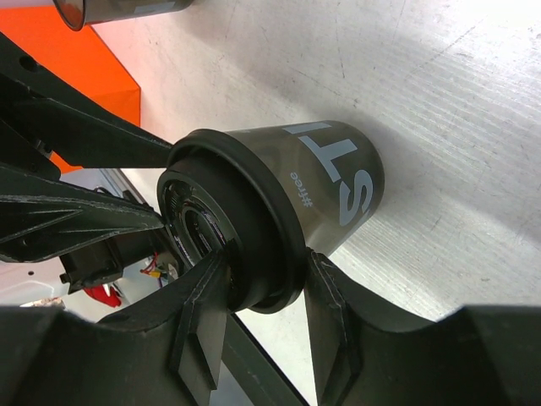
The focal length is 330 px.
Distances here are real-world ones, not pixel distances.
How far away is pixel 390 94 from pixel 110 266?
0.468 metres

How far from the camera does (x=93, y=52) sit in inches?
16.72

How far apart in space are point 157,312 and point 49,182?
100mm

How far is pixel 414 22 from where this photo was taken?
0.152 meters

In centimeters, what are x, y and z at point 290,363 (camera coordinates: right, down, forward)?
(2.3, 17.5, 35.9)

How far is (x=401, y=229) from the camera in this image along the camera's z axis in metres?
0.196

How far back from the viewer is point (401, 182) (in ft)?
0.608

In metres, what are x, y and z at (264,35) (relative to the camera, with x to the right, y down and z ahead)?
(-0.003, -0.113, 0.224)

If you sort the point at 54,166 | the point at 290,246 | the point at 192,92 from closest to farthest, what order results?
the point at 290,246 → the point at 54,166 → the point at 192,92

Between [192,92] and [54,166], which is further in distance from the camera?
[192,92]

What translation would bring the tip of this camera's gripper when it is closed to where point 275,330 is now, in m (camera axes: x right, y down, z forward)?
(0.010, 0.120, 0.210)

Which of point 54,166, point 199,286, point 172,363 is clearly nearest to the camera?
point 172,363

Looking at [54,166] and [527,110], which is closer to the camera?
[527,110]

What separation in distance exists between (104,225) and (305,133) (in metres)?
0.111

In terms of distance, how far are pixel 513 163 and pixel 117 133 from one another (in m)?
0.185

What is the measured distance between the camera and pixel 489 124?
0.471 ft

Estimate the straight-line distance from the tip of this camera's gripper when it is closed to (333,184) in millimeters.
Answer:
42

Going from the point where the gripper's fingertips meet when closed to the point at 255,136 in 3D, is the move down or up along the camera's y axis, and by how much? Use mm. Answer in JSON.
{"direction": "up", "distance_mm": 47}

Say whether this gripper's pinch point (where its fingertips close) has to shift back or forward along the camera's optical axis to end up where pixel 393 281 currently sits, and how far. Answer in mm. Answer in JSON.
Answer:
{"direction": "forward", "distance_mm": 64}

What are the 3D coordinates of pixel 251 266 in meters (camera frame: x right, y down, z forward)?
(-0.006, 0.024, 0.123)

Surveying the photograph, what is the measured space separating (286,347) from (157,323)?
319mm

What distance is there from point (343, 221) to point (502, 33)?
0.325ft

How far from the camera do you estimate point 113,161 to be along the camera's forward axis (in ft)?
0.626

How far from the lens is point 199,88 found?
30.8 centimetres

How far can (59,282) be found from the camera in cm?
44.8

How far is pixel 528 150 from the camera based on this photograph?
13.6cm
